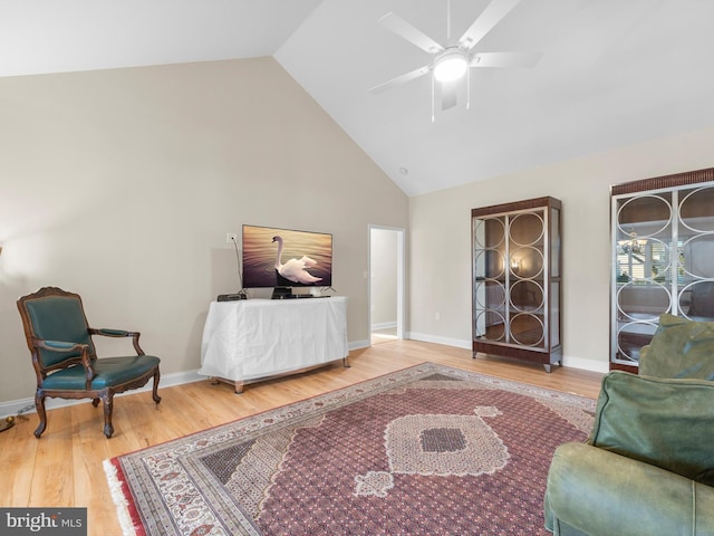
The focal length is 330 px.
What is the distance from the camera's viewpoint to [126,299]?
3.13m

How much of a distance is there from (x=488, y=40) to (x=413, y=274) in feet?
11.5

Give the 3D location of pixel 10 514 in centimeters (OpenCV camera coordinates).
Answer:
(-165, 117, 157)

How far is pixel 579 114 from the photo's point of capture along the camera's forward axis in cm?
342

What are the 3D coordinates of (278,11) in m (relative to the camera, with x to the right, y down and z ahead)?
(-0.75, -2.43, 3.13)

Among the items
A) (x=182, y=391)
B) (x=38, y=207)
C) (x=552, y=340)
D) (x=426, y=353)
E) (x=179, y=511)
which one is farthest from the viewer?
(x=426, y=353)

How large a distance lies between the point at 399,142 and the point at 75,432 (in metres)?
4.60

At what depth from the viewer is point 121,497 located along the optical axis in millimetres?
1680

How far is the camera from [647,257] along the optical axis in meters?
3.28

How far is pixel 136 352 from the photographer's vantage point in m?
2.93

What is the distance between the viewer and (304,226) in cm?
441

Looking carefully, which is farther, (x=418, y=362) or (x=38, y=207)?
(x=418, y=362)

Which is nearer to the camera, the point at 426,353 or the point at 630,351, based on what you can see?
the point at 630,351

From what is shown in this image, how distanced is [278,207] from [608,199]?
151 inches

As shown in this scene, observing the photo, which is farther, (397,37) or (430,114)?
(430,114)

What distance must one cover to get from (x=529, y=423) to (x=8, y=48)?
4.51 metres

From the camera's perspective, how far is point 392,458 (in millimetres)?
2014

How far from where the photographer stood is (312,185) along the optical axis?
14.8 ft

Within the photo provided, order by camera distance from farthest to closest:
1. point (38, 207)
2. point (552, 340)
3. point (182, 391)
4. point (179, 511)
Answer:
point (552, 340) → point (182, 391) → point (38, 207) → point (179, 511)

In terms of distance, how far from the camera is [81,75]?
115 inches

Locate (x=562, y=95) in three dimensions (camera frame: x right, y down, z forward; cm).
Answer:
(205, -171, 327)

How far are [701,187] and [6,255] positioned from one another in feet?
19.4

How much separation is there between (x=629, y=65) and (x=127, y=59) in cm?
444
